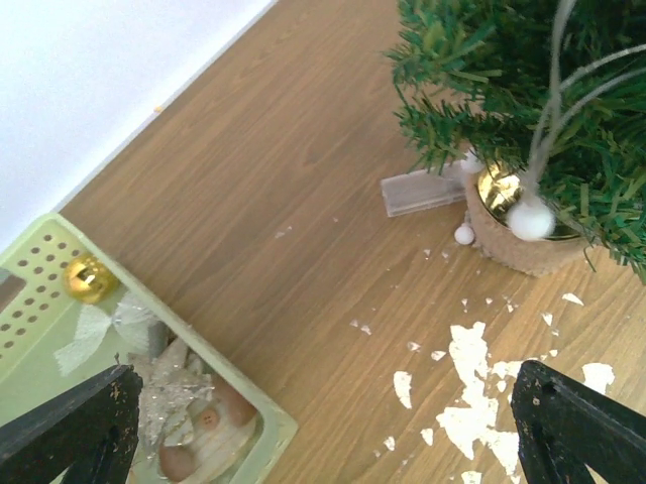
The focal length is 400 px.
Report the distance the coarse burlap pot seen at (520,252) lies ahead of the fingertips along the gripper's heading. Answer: 17.3 centimeters
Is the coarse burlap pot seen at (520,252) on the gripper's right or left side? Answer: right
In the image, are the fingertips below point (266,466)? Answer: no
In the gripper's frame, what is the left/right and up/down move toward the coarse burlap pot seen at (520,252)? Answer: right by 13.7 centimeters, down by 4.9 centimeters
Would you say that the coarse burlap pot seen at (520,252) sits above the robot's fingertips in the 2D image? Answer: yes
